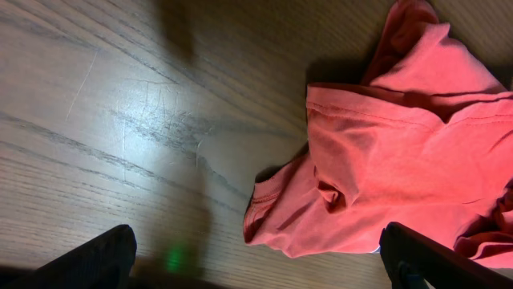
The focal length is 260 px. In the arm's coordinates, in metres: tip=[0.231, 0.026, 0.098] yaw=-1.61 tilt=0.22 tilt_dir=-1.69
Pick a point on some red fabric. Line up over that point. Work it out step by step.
Red fabric: pixel (406, 164)
Where the gripper would land: (223, 123)
Offset right in the image ≈ 0.151 m
Offset up in the image ≈ -0.040 m
Image right, in the arm's axes = (cos(yaw), sin(yaw)) = (cos(-1.61), sin(-1.61)) = (-0.039, -0.999)
Image up, in the arm's axes = (-sin(yaw), cos(yaw)) = (0.999, -0.039)
Move = offset right × image right + offset up × image up = 0.151 × (-0.039, -0.999) + (-0.040) × (0.999, -0.039) = (-0.046, -0.149) m
New position = tip + move = (0.231, 0.026) + (-0.046, -0.149) = (0.185, -0.123) m
Distance to move = √((-0.046)² + (-0.149)²) = 0.156 m
Lined up before moving (within 0.02 m)? 0.156 ≥ 0.02, so no
